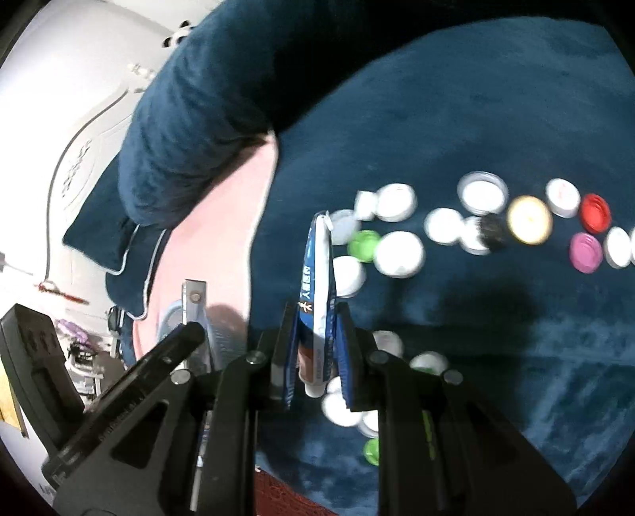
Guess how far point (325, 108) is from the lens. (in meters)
0.369

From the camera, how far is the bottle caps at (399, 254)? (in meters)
0.198

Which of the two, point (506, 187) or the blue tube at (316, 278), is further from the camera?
point (506, 187)

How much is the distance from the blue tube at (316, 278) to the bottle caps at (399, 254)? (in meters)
0.111

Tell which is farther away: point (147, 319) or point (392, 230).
point (147, 319)

